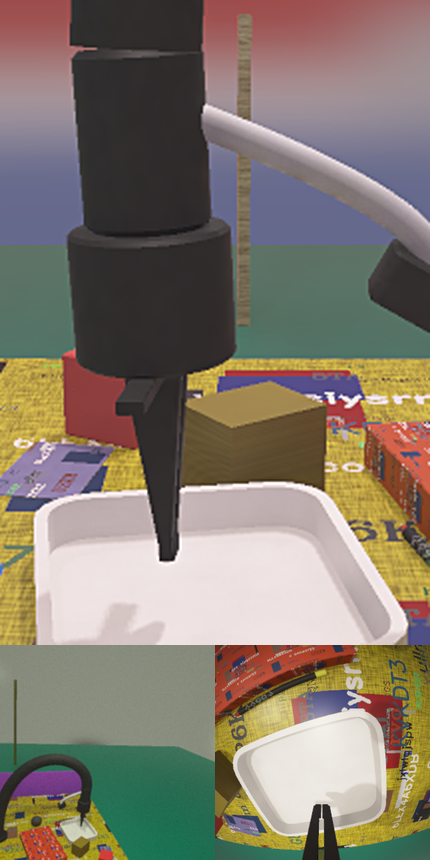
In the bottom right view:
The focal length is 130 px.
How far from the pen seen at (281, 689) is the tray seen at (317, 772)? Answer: approx 0.108 m
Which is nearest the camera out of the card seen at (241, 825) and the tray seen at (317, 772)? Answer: The tray is nearer.
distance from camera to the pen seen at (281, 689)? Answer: About 0.126 m from the camera.
